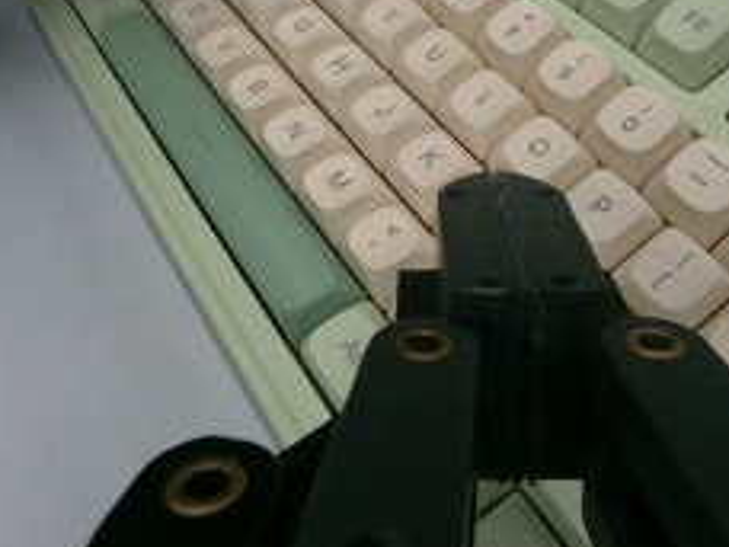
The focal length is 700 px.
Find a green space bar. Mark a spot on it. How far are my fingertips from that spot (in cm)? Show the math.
Where the fingertips would meet: at (488, 225), depth ≈ 11.2 cm
Green space bar: at (286, 257), depth ≈ 14.7 cm
Forward = object depth - fingertip depth = 14.7 - 11.2 = 3.5 cm
Right of the fingertips ≈ -4.0 cm
Down from the fingertips ≈ 0.9 cm
Straight-line distance = √(forward² + right² + down²) = √(3.5² + (-4.0)² + 0.9²) = 5.4 cm
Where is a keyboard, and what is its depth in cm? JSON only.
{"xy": [356, 49], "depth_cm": 17.5}
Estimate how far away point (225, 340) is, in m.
0.145
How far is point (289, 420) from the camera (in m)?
0.132
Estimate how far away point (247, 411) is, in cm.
15.7
